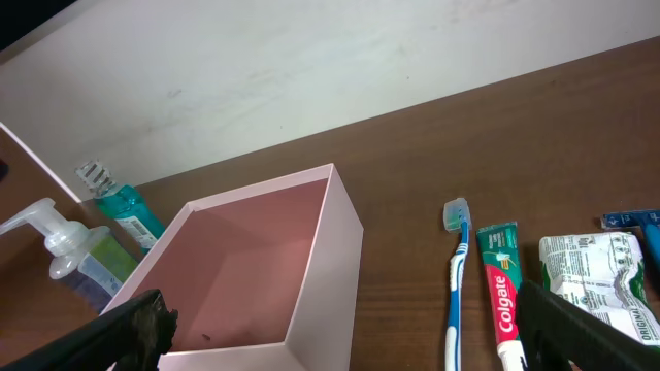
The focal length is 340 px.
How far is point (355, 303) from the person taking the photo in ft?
0.99

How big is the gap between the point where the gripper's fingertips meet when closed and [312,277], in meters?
0.15

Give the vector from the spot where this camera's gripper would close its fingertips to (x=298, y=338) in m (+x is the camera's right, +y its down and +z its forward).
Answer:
(-0.017, 0.060, 0.111)

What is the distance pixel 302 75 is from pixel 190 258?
381 mm

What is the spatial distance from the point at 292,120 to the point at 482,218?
0.44 metres

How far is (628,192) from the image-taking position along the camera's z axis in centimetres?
28.5

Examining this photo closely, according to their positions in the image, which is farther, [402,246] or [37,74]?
[37,74]

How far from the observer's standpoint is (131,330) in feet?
0.24

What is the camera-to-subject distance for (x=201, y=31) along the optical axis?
598mm

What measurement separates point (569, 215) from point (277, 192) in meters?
0.28

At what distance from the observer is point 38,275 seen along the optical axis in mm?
644

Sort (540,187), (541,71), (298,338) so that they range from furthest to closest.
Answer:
(541,71) > (540,187) > (298,338)

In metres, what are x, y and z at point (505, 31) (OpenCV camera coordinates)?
(0.272, -0.233, 0.505)

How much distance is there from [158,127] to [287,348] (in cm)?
69.5

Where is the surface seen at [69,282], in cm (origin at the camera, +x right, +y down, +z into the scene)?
(-30.2, 11.6, 38.8)

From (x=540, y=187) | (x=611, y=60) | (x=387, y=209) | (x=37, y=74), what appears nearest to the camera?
(x=540, y=187)

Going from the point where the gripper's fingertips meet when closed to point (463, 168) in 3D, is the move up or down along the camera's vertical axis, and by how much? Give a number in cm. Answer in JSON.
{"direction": "up", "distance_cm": 5.4}

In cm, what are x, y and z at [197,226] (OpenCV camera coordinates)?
(-15.4, 5.0, 39.8)

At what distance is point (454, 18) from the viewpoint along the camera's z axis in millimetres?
507

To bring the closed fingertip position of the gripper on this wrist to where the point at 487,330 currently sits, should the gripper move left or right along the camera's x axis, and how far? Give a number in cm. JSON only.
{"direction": "right", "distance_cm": 11.5}

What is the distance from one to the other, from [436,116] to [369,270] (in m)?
0.31

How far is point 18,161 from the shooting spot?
0.86 metres

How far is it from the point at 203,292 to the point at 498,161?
37.6cm

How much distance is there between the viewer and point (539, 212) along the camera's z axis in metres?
0.30

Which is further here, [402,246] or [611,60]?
[611,60]

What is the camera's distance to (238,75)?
0.63m

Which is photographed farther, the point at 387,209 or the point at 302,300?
the point at 387,209
